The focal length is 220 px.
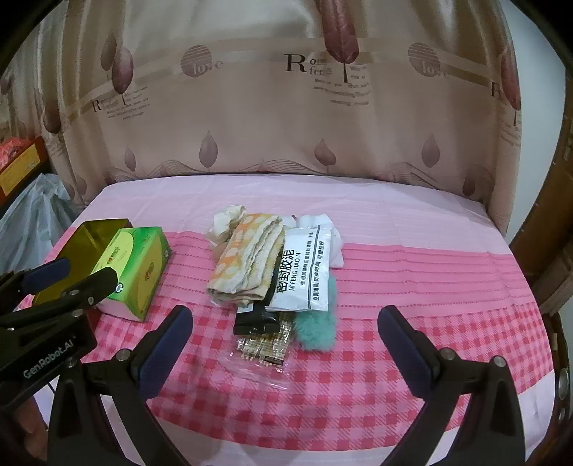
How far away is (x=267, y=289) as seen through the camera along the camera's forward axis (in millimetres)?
223

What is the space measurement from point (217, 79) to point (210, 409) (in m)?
0.555

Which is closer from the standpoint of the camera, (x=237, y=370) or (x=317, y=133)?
(x=237, y=370)

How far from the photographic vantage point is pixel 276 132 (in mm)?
436

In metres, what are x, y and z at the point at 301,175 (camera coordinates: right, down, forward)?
(0.038, -0.155, 0.495)

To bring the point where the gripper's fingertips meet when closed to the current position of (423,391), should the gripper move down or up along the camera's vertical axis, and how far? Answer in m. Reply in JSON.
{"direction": "down", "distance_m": 0.018}

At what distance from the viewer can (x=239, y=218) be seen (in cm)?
30.1

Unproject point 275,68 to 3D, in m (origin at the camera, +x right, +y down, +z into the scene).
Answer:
(-0.019, -0.345, 0.337)

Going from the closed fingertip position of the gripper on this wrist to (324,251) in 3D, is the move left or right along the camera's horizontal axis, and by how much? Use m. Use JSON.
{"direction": "right", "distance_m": 0.043}

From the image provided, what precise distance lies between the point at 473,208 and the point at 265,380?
2.003 ft

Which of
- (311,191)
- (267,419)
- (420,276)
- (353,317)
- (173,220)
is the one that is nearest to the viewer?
(267,419)

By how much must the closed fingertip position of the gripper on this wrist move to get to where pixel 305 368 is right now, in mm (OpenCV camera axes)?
(21, 98, 79)

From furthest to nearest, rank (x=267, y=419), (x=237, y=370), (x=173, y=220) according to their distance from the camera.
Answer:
(x=173, y=220)
(x=237, y=370)
(x=267, y=419)

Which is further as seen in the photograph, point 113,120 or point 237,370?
point 113,120

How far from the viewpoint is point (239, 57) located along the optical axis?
320 mm

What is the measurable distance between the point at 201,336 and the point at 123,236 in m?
0.194

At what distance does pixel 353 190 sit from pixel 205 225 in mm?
311

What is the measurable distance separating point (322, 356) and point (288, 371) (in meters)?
0.041

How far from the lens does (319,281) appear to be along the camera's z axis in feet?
0.741

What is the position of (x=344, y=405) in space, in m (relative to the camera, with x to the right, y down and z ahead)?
(0.061, 0.167, 0.175)

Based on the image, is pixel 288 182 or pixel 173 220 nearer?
pixel 173 220

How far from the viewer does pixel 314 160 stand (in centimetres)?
46.9

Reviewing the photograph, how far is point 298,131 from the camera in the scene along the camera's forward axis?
426 millimetres

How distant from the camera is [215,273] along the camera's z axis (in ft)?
0.798

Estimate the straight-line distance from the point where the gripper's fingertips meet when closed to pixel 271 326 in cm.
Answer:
9.6

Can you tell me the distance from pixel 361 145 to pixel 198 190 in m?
0.375

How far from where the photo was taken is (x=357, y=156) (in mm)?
438
